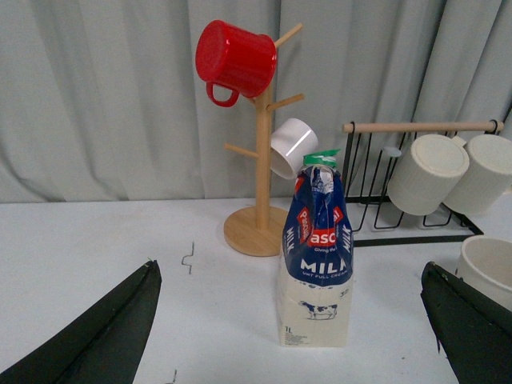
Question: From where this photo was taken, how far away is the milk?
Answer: Around 10.7 inches.

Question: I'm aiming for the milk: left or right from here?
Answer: Right.

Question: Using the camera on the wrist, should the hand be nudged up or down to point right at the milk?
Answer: Down.

